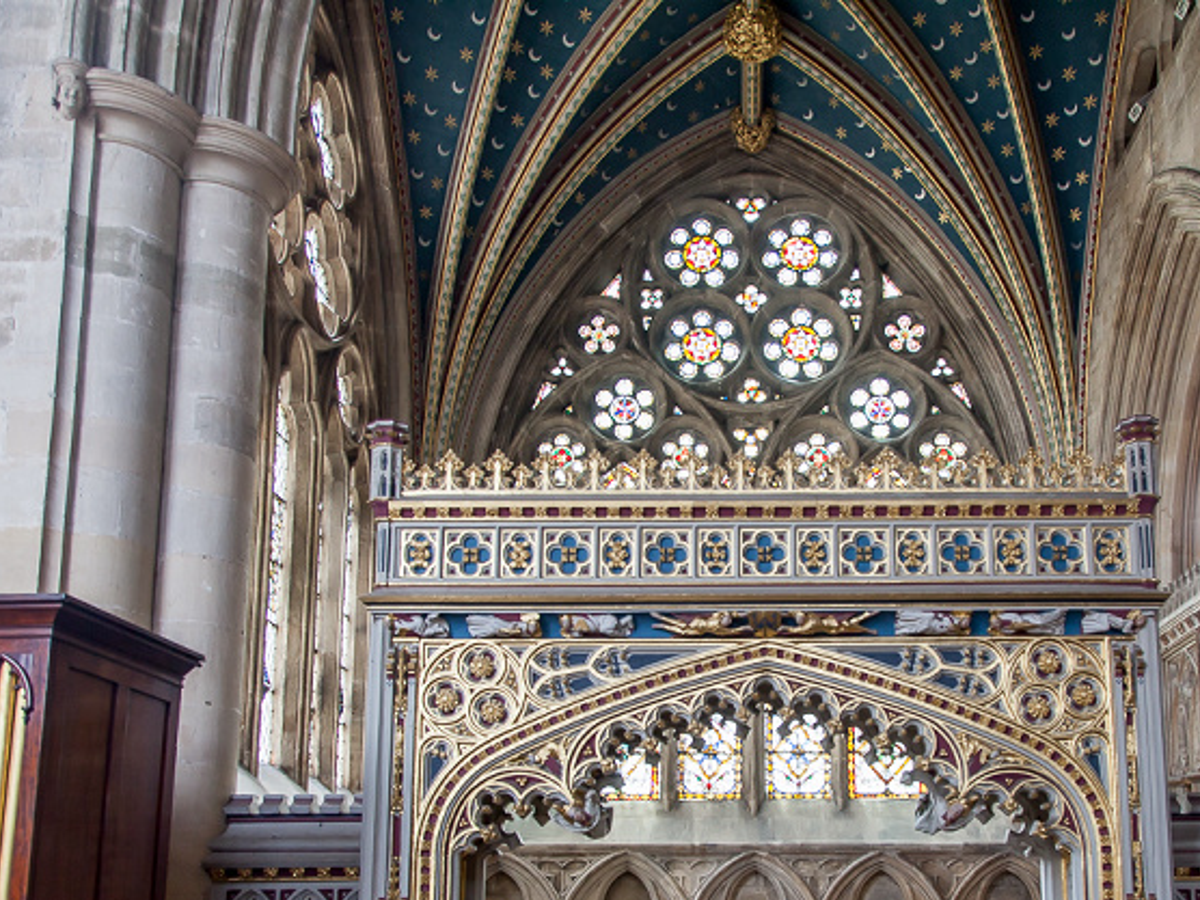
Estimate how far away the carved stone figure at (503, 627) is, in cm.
708.2
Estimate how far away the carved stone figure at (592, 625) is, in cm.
708.6
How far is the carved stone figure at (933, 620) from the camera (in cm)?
710.5
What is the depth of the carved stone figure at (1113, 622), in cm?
707.4
